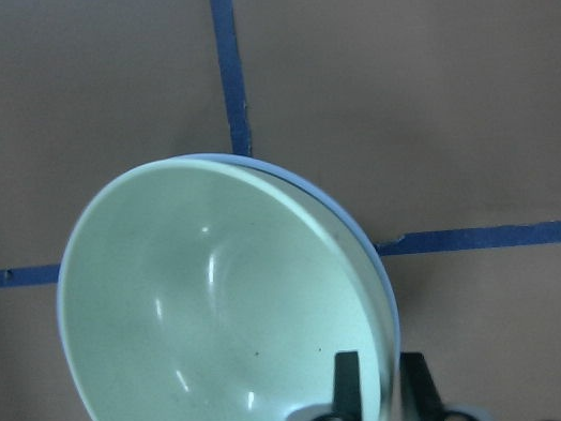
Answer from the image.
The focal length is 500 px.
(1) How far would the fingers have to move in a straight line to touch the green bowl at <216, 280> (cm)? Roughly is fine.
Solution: 10
